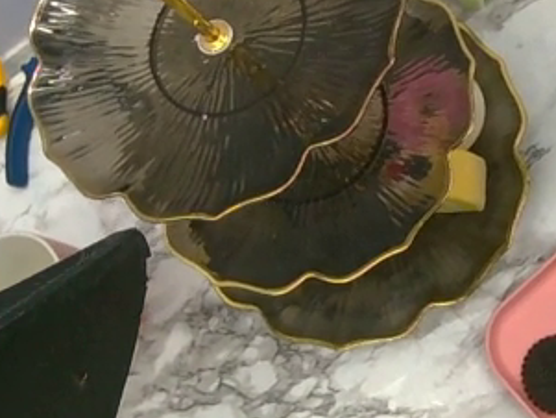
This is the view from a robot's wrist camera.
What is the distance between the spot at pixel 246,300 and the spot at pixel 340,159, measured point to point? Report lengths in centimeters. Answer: My estimate is 14.3 cm.
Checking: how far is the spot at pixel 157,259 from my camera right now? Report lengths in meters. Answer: Approximately 0.577 m.
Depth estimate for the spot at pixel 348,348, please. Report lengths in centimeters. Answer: Roughly 46.8 cm.
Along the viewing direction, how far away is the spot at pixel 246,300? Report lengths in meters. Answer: I'd estimate 0.506 m.
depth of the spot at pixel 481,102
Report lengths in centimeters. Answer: 47.6 cm.
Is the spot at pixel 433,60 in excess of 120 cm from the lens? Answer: No
